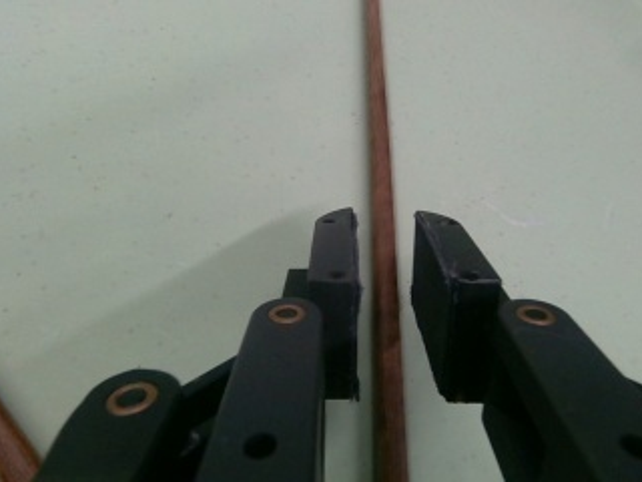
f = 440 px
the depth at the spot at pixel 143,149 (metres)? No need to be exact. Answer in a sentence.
The estimated depth of the spot at pixel 143,149 from the camera is 0.11 metres.
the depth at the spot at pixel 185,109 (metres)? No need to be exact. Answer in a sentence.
The estimated depth of the spot at pixel 185,109 from the camera is 0.12 metres.
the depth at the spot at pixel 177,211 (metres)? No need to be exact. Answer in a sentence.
The estimated depth of the spot at pixel 177,211 from the camera is 0.11 metres.
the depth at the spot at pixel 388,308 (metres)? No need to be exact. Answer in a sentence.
The estimated depth of the spot at pixel 388,308 from the camera is 0.10 metres.
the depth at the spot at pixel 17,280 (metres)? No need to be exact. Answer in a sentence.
The estimated depth of the spot at pixel 17,280 from the camera is 0.09 metres.
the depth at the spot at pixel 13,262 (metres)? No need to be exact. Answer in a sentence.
The estimated depth of the spot at pixel 13,262 from the camera is 0.10 metres.
